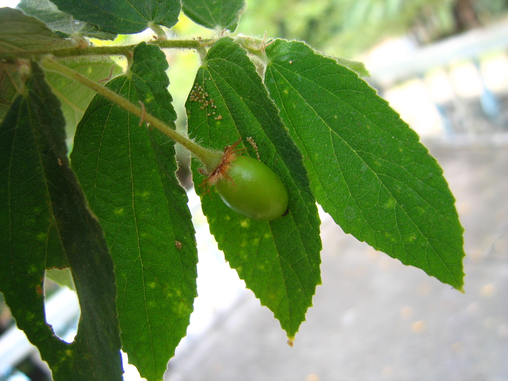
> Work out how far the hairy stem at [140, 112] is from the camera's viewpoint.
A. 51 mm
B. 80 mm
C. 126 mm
C
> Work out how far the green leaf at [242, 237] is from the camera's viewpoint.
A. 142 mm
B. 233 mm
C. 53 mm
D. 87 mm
A
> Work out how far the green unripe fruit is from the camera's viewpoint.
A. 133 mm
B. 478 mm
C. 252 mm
A
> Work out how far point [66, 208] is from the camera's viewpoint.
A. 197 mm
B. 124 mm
B
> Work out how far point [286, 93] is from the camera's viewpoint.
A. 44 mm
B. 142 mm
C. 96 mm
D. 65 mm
B
